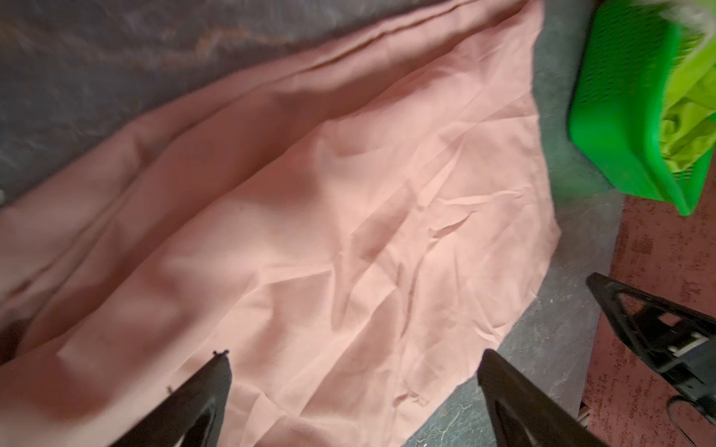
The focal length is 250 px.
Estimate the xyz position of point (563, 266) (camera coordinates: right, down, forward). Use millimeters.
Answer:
(362, 73, 436)

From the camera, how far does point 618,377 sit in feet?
1.931

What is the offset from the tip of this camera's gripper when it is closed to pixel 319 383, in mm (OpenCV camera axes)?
(-22, 44, 64)

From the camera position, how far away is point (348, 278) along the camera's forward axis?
6.46 inches

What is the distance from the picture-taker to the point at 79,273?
0.125 m

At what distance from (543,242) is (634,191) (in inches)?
13.01

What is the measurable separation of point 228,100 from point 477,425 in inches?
18.14

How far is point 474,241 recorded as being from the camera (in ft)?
0.821

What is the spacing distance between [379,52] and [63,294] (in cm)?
23.1

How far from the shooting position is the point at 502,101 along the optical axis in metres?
0.260

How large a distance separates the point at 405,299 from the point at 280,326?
0.323 feet

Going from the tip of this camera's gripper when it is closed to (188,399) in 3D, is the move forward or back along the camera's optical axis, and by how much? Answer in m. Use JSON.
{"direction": "back", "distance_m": 0.022}

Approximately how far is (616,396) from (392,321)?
30.72 inches

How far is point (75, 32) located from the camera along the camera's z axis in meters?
0.116

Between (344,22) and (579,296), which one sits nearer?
(344,22)

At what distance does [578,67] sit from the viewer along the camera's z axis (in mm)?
370

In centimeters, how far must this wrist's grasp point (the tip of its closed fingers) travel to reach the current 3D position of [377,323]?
8.7

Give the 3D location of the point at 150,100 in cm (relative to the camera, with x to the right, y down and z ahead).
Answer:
(-10.7, -6.0, 13.2)

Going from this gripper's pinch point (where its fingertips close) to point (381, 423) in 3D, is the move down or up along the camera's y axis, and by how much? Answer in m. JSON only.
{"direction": "down", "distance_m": 0.079}

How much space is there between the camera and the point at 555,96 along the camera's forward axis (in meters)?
0.346

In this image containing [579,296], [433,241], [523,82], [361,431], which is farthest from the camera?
[579,296]

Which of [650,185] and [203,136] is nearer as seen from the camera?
[203,136]

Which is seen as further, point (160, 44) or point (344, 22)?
point (344, 22)

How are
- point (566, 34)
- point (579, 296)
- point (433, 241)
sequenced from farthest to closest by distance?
point (579, 296) → point (566, 34) → point (433, 241)

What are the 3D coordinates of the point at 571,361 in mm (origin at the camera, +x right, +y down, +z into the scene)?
(444, 268, 515)

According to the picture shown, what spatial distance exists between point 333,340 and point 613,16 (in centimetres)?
52.1

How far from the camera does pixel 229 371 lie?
0.311ft
